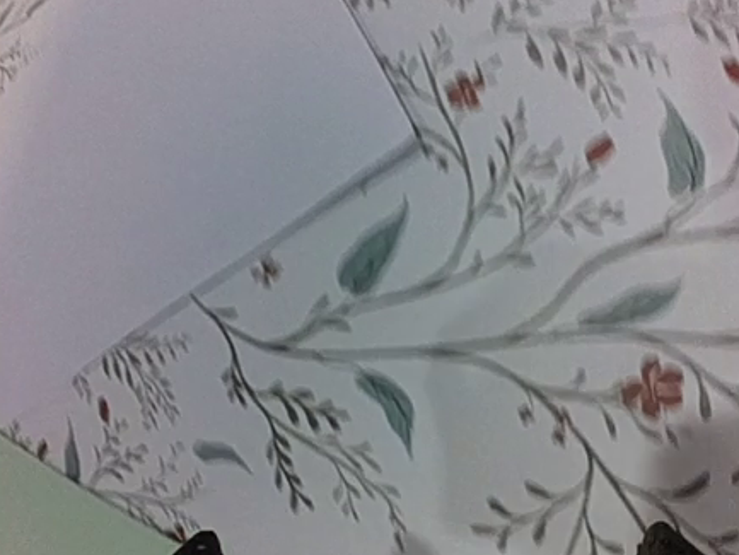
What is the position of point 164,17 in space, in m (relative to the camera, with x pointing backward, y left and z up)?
(-0.252, 0.101, 0.124)

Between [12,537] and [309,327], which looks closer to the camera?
[309,327]

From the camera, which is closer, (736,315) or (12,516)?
(736,315)

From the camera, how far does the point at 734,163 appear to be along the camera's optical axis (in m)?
0.136

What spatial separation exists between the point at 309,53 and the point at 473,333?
120mm

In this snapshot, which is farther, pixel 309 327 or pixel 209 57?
pixel 209 57

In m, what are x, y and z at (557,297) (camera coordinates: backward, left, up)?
(-0.151, -0.050, -0.006)

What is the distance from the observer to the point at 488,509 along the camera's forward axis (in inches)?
5.76

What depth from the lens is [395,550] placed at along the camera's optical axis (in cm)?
15.4

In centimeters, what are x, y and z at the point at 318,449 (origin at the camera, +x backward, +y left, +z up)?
(-17.1, 1.6, -5.2)

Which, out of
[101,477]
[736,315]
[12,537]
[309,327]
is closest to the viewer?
[736,315]

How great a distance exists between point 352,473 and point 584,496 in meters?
0.066

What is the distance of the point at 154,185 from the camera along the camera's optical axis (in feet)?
0.738

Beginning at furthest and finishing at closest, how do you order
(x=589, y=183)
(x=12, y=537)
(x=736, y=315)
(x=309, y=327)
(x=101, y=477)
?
(x=12, y=537) → (x=101, y=477) → (x=309, y=327) → (x=589, y=183) → (x=736, y=315)

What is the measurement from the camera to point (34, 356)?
0.786 feet

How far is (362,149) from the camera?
0.611 ft

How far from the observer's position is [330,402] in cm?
17.2

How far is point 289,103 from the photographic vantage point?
20.4 centimetres

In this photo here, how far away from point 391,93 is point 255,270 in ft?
0.244

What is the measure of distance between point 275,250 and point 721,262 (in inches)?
5.37

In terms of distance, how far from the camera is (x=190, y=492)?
187mm
